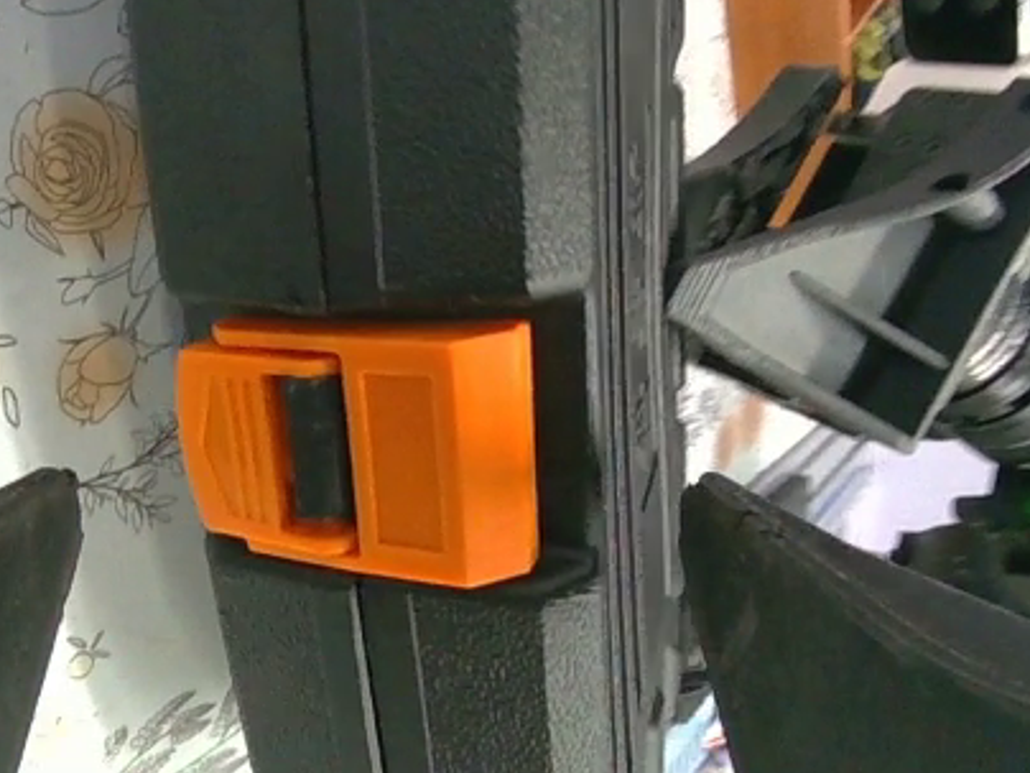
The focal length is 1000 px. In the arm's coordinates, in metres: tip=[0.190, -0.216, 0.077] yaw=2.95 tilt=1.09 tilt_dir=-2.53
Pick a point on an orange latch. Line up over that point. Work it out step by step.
Orange latch: at (439, 394)
Spot straight below the gripper: (374, 486)
Offset right in the picture ~ -0.009 m (as if seen from straight overhead; perspective puts the point's pixel right of the landing spot)
Offset up in the picture ~ 0.018 m
Picture right, in the arm's axes = (cos(yaw), sin(yaw)) = (cos(2.95), sin(2.95)) = (-0.982, 0.190)
Picture up, in the arm's axes = (-sin(yaw), cos(yaw)) = (-0.190, -0.982)
Move = offset right * picture right + offset up * picture up = -0.009 * (-0.982, 0.190) + 0.018 * (-0.190, -0.982) = (0.005, -0.019) m
Target = tip + move = (0.190, -0.216) + (0.005, -0.019) = (0.195, -0.235) m
Distance to move = sqrt(0.005**2 + (-0.019)**2) = 0.01965 m
Already lined up (within 0.02 m)? 0.01965 < 0.02, so yes
